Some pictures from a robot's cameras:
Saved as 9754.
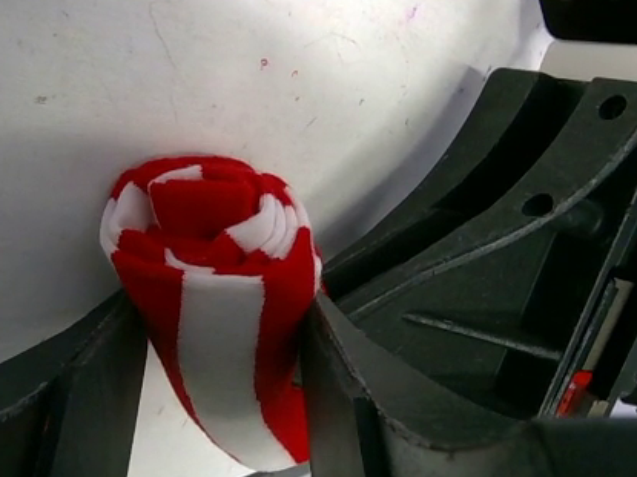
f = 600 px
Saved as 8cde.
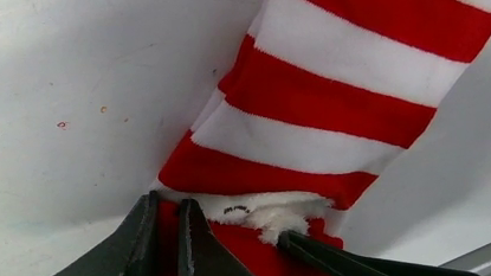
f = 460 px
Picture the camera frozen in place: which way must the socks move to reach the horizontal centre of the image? left
